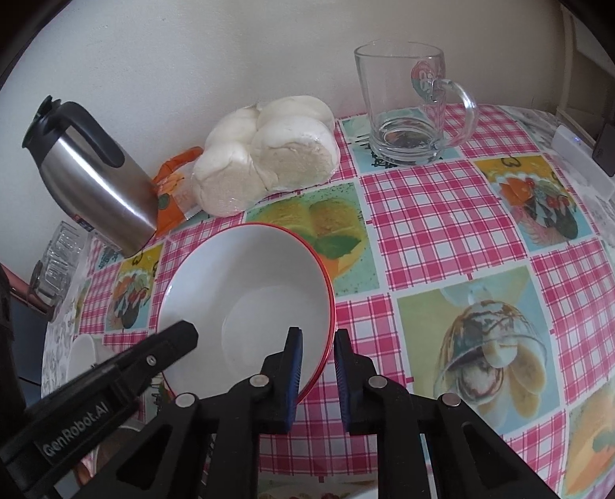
<question>I'd like to know which is nearer the camera: the point at (454, 302) or the point at (146, 153).</question>
<answer>the point at (454, 302)</answer>
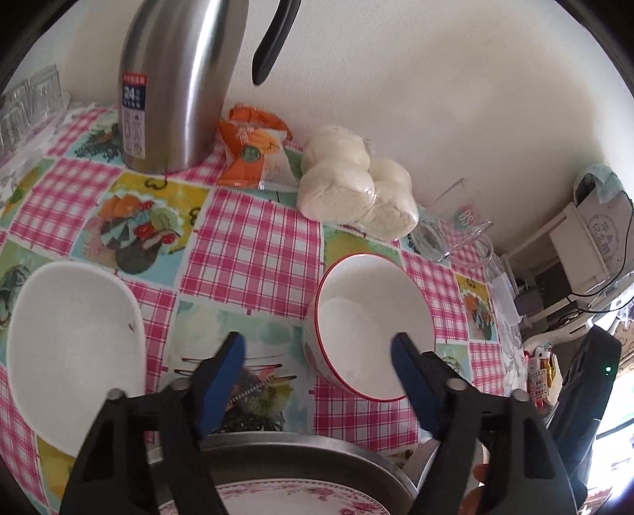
<question>I'd like to know which is nearer the camera: the point at (356, 478) or the point at (141, 280).</question>
<answer>the point at (356, 478)</answer>
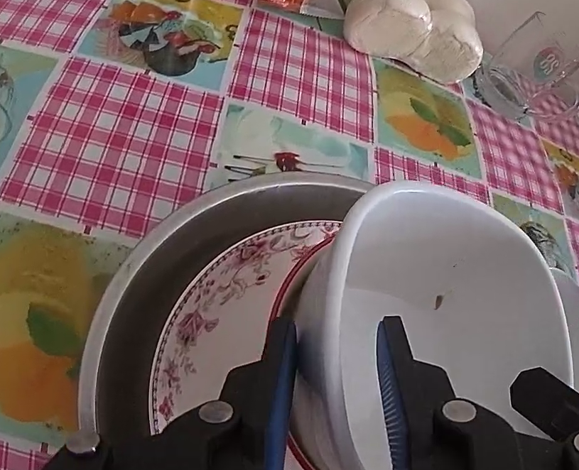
<question>I'd like to know which is nearer the camera: the point at (124, 395) or the point at (343, 32).</question>
<answer>the point at (124, 395)</answer>
